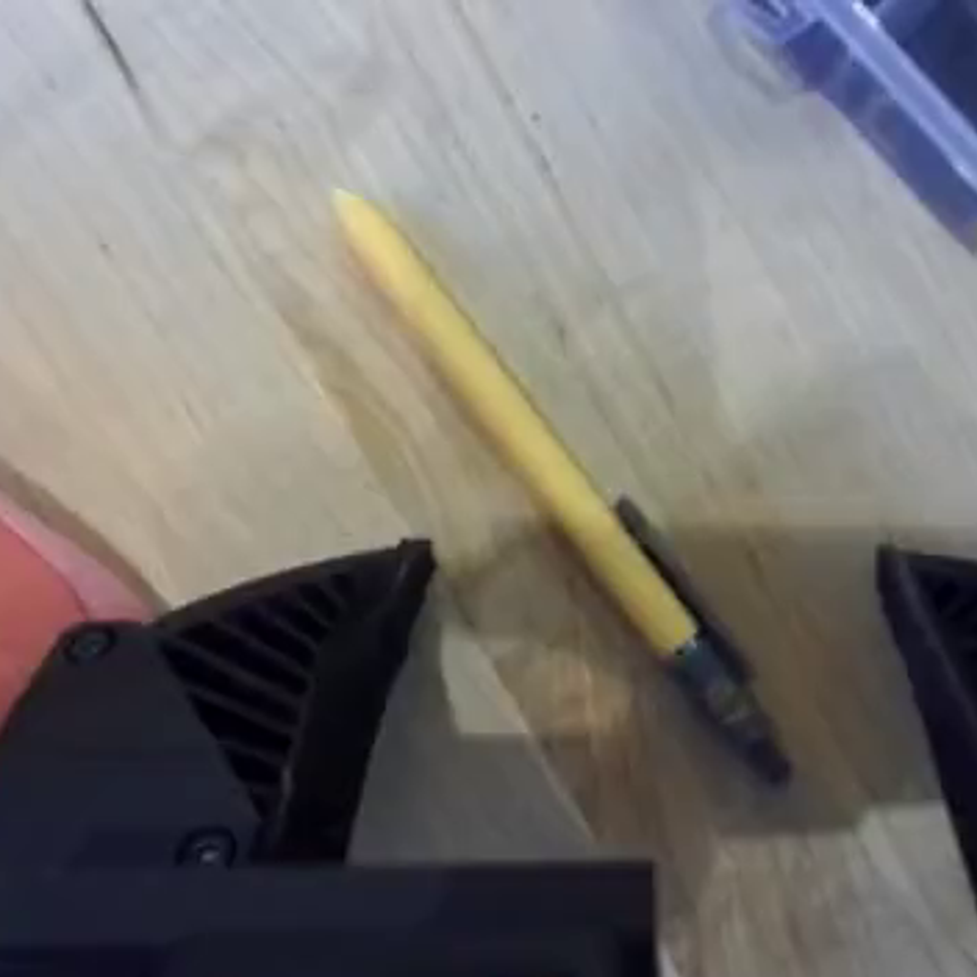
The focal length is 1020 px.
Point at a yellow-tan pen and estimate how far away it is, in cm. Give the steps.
Position in the image: (706, 670)
Edges: (334, 196), (786, 773)
Apparent span = √((786 − 334)² + (773 − 196)²) = 733 px
True span ≈ 14.8 cm
Distance from the camera = focal length × true span / apparent span = 1020 × 14.8 / 733 = 20.6 cm
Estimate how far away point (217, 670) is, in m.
0.165
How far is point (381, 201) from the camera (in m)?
0.209
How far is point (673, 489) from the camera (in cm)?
21.0
